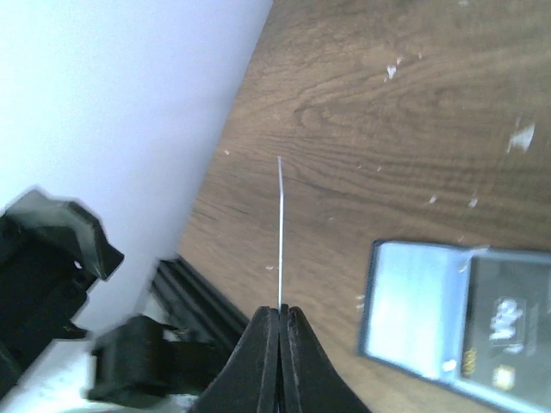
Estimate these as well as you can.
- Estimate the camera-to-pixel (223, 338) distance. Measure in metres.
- 0.437 meters
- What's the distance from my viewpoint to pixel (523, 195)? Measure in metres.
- 0.239 meters
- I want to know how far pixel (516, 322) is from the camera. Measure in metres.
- 0.210 meters
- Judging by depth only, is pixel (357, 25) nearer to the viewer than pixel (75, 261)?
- no
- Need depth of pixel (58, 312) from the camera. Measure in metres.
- 0.186 meters
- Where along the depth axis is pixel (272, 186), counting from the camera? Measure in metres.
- 0.468 meters
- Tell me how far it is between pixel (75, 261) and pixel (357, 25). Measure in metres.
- 0.425 meters
